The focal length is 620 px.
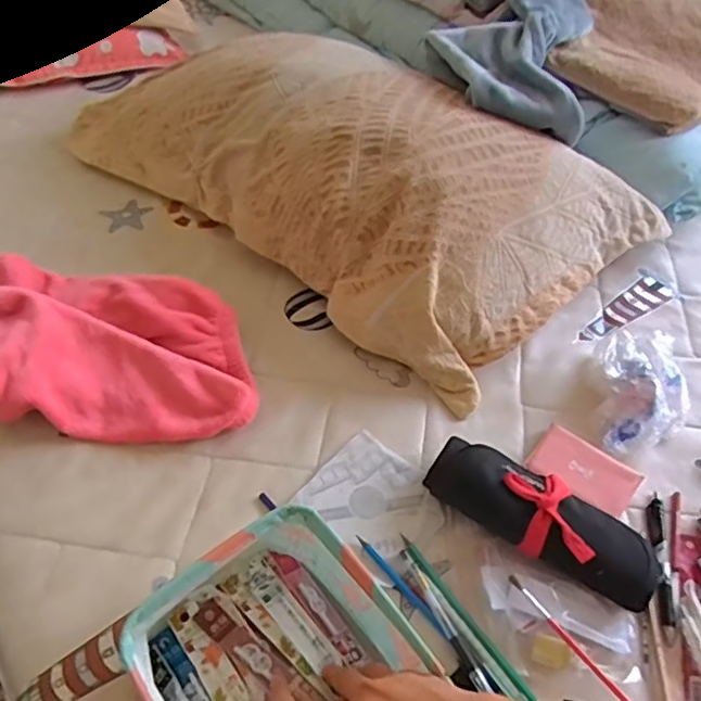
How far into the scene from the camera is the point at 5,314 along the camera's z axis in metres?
0.65

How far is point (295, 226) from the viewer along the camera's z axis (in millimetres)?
741

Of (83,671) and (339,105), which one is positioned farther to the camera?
(339,105)

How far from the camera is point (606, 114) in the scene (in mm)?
864

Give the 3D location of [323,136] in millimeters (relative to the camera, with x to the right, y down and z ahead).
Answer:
(-31, -252, 733)

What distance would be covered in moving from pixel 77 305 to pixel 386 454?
0.38 m

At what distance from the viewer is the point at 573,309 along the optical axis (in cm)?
78.5

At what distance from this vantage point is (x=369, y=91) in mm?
773

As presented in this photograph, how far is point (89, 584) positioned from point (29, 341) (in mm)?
249

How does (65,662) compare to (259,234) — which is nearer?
(65,662)

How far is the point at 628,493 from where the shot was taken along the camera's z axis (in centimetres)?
61.7

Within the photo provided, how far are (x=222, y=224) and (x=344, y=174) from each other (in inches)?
8.13

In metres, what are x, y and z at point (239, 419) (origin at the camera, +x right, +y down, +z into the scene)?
(-0.113, 0.070, 0.635)

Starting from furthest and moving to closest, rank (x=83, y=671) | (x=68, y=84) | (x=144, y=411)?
1. (x=68, y=84)
2. (x=144, y=411)
3. (x=83, y=671)

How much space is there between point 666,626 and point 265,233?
59.2cm

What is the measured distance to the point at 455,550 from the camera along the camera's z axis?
1.893 ft

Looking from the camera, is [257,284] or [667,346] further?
[257,284]

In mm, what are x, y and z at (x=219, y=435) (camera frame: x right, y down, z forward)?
(-136, 89, 651)

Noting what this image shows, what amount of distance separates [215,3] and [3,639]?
1154 millimetres

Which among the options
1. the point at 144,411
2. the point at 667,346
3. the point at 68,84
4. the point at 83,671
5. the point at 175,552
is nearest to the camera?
the point at 83,671

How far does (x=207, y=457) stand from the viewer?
0.64 m

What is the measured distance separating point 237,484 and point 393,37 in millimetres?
807

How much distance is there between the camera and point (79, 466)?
606mm
